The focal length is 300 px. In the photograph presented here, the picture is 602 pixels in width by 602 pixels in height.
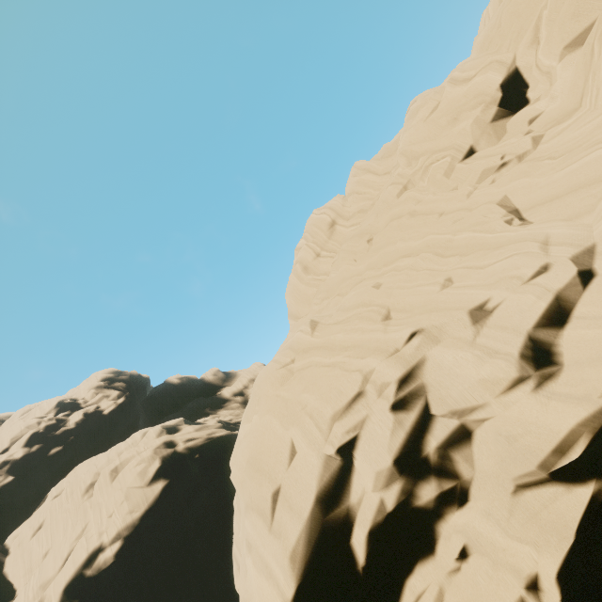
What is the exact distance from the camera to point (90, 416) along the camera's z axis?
61125 mm

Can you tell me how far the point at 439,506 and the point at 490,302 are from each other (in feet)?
19.8

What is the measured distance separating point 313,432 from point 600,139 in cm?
1517

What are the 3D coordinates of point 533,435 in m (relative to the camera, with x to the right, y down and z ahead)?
(5.38, 3.10, 6.96)

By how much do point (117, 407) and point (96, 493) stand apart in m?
23.7

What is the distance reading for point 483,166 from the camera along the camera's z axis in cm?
1455

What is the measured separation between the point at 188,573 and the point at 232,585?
6.16 meters

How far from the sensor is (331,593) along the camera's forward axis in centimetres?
835

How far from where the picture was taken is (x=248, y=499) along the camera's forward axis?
33.3 ft

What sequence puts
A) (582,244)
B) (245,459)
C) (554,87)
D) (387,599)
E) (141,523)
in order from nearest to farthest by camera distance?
(387,599) < (582,244) < (245,459) < (554,87) < (141,523)

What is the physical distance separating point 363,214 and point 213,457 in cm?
4463

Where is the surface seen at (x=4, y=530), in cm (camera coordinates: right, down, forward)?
(-4369, 3372, 4431)

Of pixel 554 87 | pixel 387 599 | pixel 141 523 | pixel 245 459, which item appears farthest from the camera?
pixel 141 523

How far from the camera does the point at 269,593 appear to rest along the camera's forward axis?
8.50m

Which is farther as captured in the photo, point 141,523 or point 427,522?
point 141,523

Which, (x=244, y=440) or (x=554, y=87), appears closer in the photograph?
(x=244, y=440)

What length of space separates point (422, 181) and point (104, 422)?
234ft

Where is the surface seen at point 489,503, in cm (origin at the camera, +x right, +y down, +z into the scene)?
(471, 506, 752)

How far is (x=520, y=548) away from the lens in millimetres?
6906

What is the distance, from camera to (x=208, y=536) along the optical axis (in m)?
41.5

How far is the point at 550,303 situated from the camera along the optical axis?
8.51 m

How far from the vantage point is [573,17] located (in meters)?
12.3

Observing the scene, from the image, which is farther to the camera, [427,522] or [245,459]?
[245,459]
